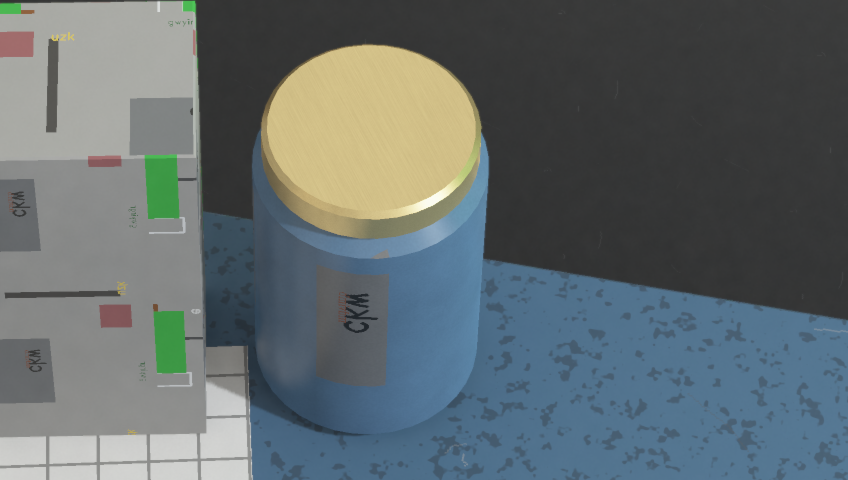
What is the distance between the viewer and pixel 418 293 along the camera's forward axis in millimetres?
1275

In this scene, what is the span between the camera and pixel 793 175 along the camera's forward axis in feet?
5.635

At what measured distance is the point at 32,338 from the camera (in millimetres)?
1289

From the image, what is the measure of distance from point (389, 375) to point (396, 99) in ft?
0.345

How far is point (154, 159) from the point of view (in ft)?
3.965

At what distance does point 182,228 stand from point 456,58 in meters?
0.471

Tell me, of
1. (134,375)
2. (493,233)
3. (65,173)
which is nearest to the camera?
(65,173)

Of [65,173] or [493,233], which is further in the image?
[493,233]

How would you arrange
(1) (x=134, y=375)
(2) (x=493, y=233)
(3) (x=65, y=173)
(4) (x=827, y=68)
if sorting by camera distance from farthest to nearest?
(2) (x=493, y=233)
(4) (x=827, y=68)
(1) (x=134, y=375)
(3) (x=65, y=173)

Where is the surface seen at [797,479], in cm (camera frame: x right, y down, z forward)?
(13.4, 8.6, 134.1)

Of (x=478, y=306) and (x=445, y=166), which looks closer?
(x=445, y=166)

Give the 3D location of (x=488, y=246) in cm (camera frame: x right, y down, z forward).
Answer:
(3.1, 0.3, 180.7)

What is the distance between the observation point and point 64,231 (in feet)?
4.064

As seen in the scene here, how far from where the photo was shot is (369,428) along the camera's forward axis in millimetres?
1337

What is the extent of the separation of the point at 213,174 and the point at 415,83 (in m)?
0.540

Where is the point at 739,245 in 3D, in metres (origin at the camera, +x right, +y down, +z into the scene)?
(0.150, 0.003, 1.768)

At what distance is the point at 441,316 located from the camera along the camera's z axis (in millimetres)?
1296

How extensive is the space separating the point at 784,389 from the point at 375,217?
0.665 feet

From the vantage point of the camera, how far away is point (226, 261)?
1390 mm

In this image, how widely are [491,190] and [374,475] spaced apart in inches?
17.68

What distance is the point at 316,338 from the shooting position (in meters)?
1.298

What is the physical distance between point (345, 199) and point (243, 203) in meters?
0.578

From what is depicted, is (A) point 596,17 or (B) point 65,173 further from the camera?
(A) point 596,17
